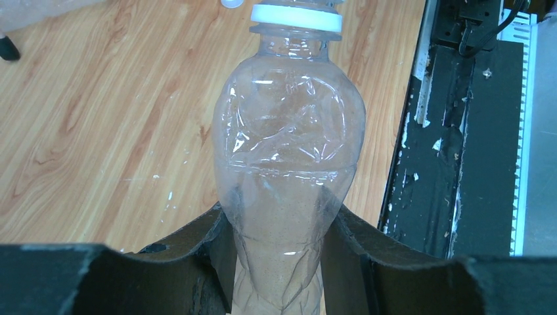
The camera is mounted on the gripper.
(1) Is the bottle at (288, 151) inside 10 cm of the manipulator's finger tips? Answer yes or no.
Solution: yes
